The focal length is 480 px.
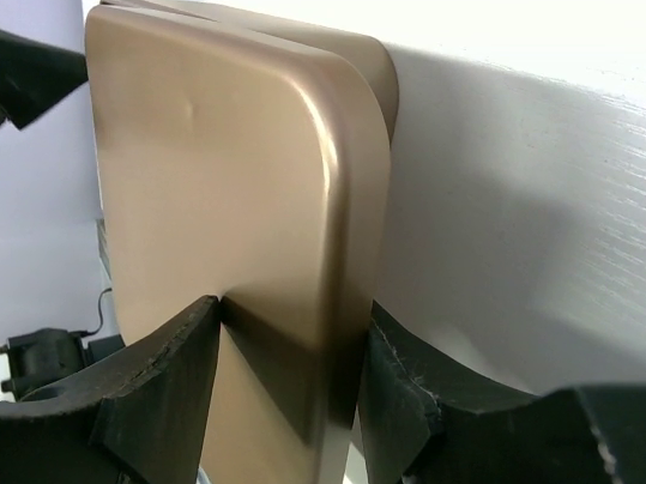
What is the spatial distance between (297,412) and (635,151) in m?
0.098

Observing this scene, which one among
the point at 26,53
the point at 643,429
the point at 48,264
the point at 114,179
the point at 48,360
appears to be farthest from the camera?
the point at 48,264

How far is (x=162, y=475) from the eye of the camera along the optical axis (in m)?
0.085

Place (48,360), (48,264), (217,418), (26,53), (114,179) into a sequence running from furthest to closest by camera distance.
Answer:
1. (48,264)
2. (48,360)
3. (26,53)
4. (114,179)
5. (217,418)

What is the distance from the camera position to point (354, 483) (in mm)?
218

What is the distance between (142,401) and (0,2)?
69.8cm

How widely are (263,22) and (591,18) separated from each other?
0.106 m

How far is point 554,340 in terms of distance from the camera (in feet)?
0.403

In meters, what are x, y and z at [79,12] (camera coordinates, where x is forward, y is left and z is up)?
(0.616, 0.328, 0.309)

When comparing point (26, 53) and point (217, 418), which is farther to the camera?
point (26, 53)

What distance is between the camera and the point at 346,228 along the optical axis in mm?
100

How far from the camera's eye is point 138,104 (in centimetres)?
17.1

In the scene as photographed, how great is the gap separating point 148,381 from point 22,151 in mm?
724

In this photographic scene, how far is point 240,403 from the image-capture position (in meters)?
0.153

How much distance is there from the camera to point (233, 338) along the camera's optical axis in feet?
0.482

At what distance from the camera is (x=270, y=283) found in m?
0.121

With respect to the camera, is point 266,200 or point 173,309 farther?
point 173,309

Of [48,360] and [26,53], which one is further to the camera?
[48,360]

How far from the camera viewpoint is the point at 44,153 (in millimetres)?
677

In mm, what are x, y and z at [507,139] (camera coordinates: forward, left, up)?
(125, -48, 27)

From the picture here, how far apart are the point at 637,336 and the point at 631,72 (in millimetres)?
56

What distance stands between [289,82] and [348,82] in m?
0.013

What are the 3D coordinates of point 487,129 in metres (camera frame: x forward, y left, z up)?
(0.130, -0.044, 0.030)
